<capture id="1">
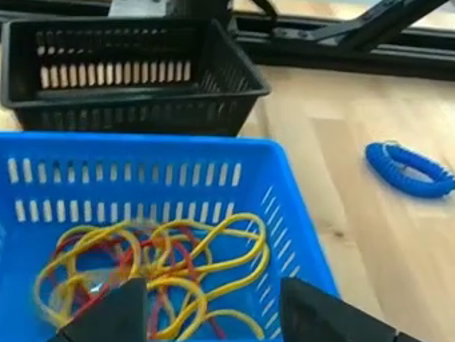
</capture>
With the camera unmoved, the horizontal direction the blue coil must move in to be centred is left.
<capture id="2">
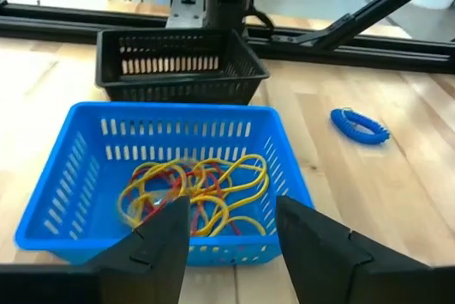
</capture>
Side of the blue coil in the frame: right.
